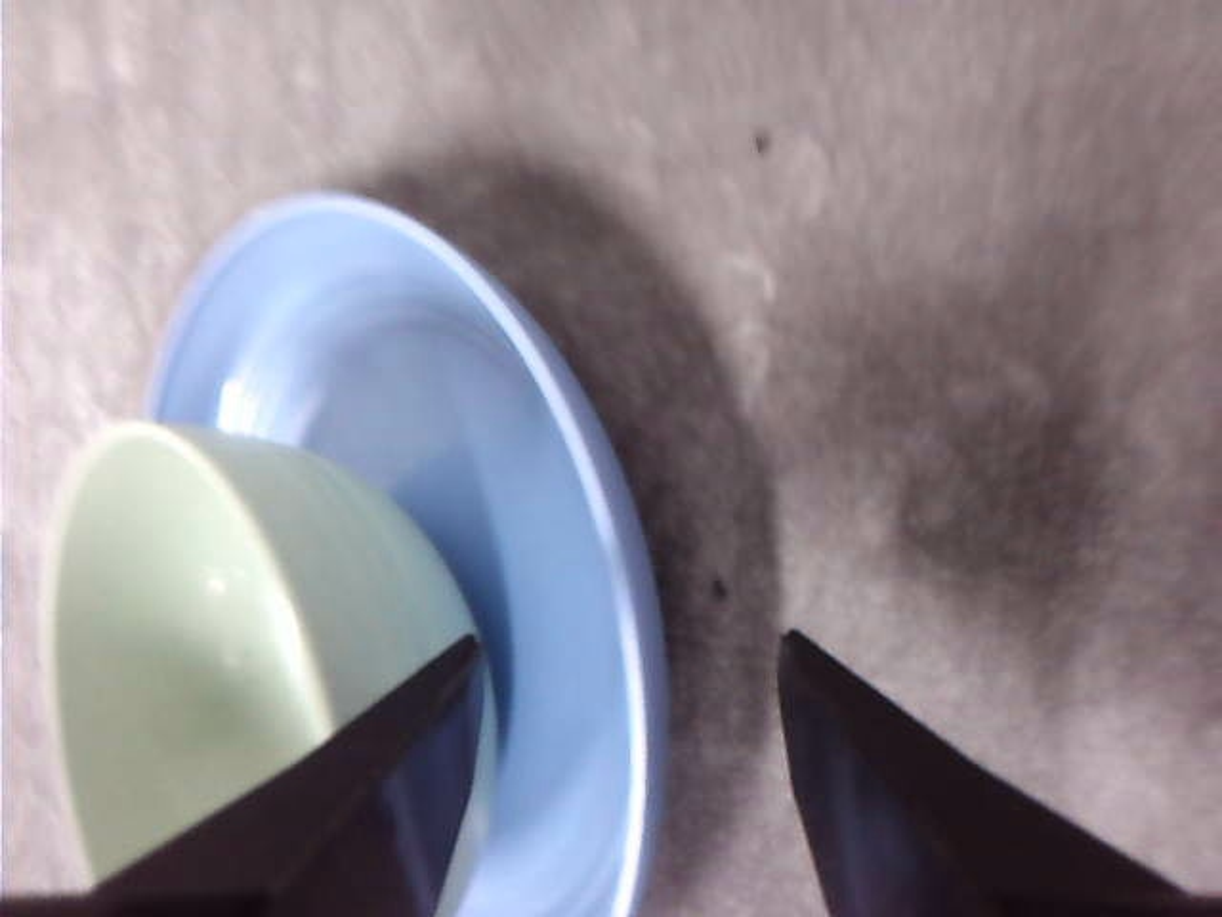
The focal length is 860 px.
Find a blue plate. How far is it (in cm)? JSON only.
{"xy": [337, 333], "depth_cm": 20.9}
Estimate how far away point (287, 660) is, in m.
0.22
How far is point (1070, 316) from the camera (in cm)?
12.0
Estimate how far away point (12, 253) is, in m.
0.40
